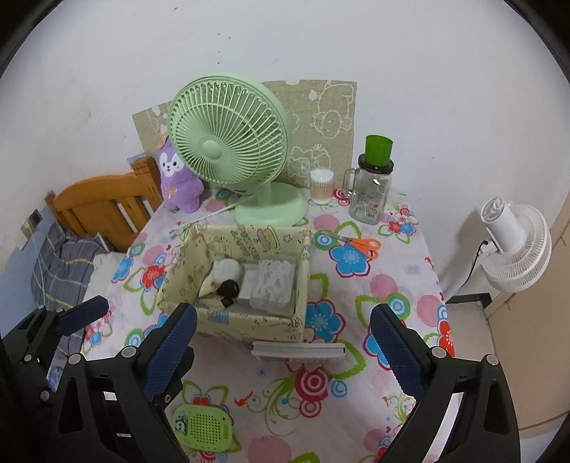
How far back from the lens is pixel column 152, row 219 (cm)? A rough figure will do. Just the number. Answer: 54
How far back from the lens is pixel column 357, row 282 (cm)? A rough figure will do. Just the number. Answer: 36
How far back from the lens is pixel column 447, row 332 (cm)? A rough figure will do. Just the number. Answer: 27
